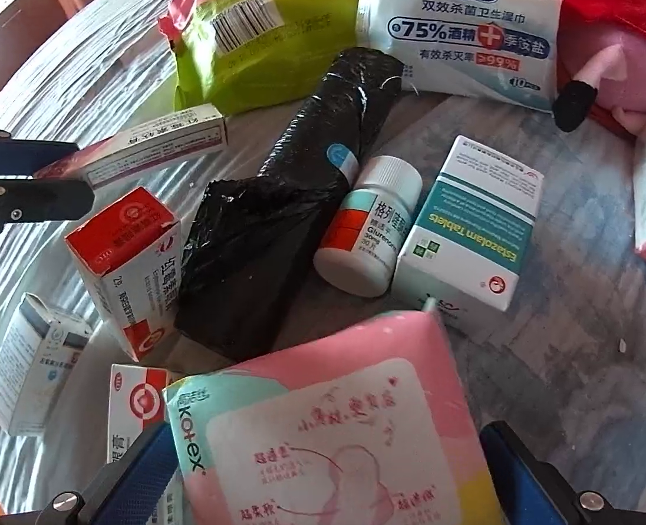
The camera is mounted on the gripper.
Is the separation between the spot at pixel column 487, row 142 and the camera under 0.09 metres? no
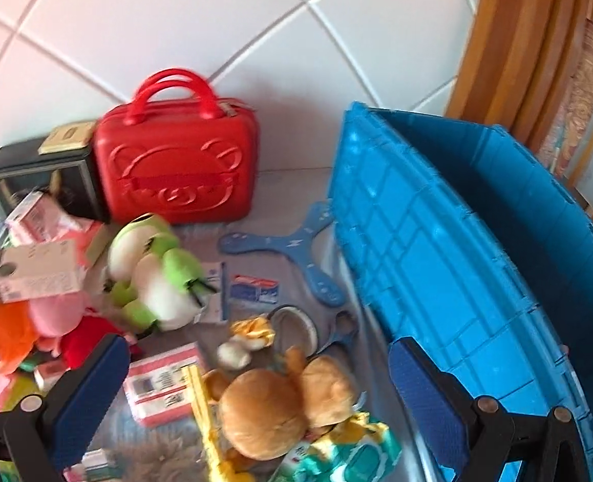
Is the separation between the spot at pixel column 185, row 116 and the camera under 0.2 metres? no
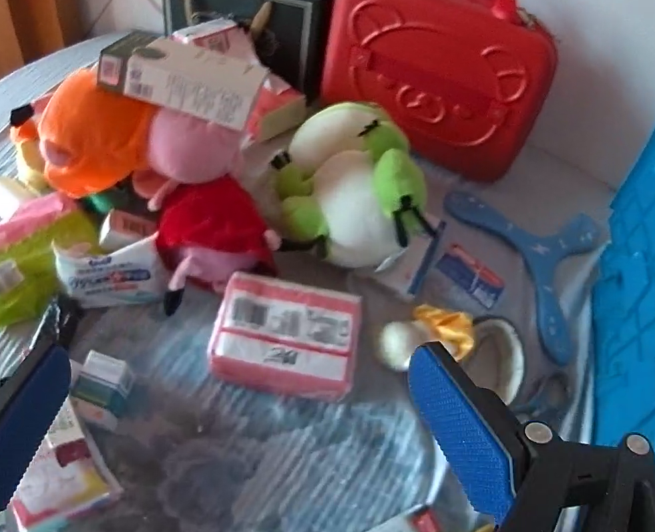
Is the separation between the spot at pixel column 533, row 86 and the camera under 0.2 metres? no
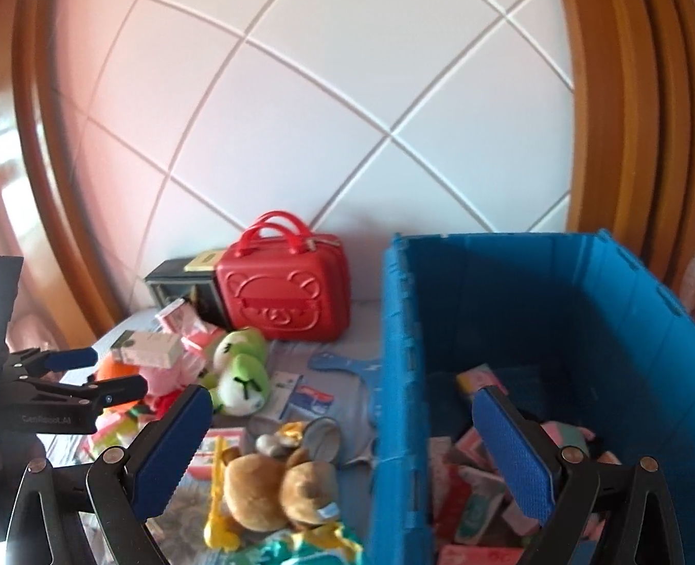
Is the separation between the spot at pixel column 526, row 171 and the camera under 0.9 metres? yes
